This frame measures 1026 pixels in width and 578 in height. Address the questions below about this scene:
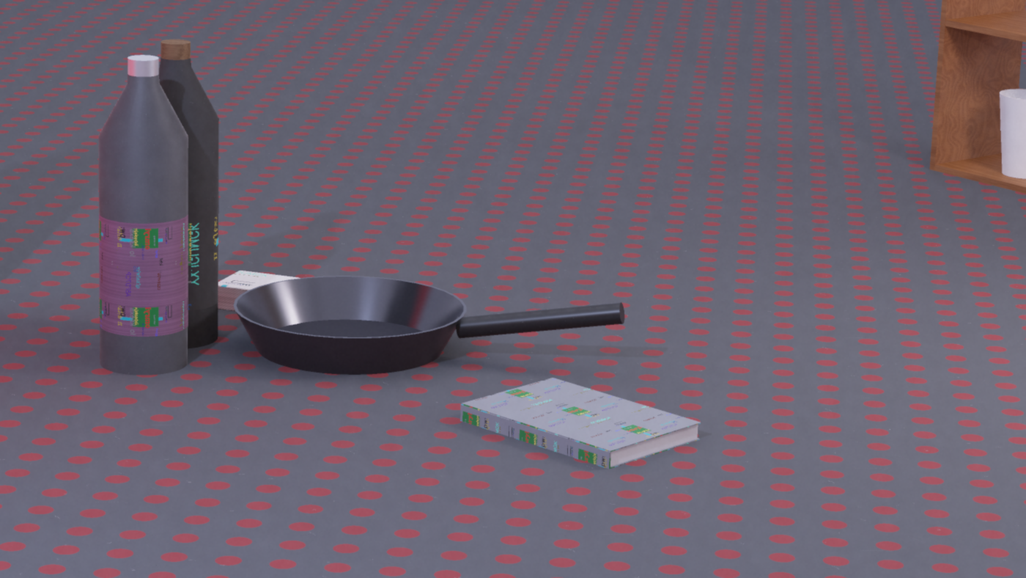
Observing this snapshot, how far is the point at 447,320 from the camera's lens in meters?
2.891

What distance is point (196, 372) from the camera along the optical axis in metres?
2.767

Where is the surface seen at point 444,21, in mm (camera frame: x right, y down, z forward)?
(-119, -466, 4828)

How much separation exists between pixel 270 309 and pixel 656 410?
49.0 centimetres

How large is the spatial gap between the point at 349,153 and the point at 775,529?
1.515 m

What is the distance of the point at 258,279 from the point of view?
301.7cm

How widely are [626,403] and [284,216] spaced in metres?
0.871

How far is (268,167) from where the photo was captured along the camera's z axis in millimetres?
3671

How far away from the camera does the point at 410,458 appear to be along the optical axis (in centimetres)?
252.8

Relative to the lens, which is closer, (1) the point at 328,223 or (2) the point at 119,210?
(2) the point at 119,210

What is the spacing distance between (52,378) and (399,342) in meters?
0.343

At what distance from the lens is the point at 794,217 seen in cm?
349.3

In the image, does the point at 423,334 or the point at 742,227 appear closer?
the point at 423,334

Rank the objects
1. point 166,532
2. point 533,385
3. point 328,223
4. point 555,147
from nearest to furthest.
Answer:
point 166,532 → point 533,385 → point 328,223 → point 555,147

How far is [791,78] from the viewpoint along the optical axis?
4418 millimetres

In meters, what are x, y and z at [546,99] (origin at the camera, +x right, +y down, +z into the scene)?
(0.050, -0.286, 4.183)

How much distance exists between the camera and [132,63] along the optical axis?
2.701 metres

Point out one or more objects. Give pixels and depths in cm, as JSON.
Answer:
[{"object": "pan", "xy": [381, 317], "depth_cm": 295.3}]
